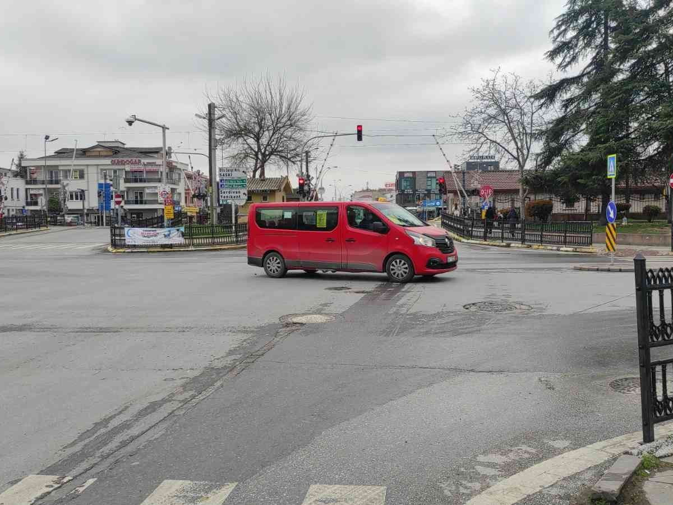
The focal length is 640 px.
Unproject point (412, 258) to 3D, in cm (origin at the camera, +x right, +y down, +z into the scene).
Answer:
(177, 15, 1485)

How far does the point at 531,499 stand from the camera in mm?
3779

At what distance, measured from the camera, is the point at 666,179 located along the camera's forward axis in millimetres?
38723

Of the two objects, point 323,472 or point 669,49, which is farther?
point 669,49

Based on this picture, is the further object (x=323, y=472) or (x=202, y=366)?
(x=202, y=366)

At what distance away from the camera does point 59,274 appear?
19430 millimetres

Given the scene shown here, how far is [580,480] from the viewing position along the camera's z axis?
13.0 feet

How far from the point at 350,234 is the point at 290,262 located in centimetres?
193

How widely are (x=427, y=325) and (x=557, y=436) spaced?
4747 mm

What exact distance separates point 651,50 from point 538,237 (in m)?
15.0

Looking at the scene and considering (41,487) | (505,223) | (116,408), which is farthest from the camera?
(505,223)

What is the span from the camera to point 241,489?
159 inches

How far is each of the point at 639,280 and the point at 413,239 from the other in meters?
10.6

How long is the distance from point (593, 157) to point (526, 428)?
3343 cm

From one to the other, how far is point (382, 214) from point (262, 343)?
7.30 metres

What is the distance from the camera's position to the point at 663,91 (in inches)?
1413

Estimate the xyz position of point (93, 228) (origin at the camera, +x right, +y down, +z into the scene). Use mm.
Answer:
(-25909, -2600, 69011)

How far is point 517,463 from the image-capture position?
4342mm

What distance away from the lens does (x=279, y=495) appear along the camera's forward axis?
394 cm

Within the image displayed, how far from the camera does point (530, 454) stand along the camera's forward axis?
4.51m

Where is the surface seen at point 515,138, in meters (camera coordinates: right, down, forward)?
(13.99, -8.93, 49.72)

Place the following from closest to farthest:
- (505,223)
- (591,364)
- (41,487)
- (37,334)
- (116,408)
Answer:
(41,487), (116,408), (591,364), (37,334), (505,223)

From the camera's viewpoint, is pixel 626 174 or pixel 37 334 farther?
pixel 626 174
